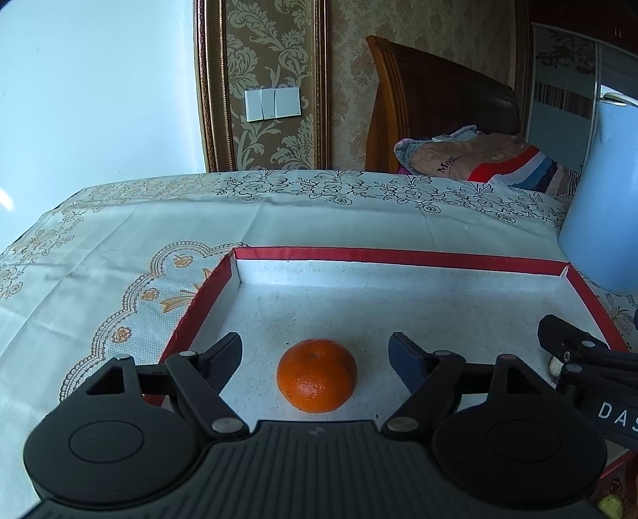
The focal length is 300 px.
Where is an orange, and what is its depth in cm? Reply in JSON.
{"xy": [316, 375], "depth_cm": 14.3}
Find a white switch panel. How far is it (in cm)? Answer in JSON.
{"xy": [272, 104], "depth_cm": 75.4}
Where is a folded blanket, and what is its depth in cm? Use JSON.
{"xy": [471, 160], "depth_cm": 90.5}
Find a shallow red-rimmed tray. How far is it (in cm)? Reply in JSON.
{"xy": [399, 256], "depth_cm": 23.1}
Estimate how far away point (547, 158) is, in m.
1.41
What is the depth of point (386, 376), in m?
0.18
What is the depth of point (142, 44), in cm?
48.8
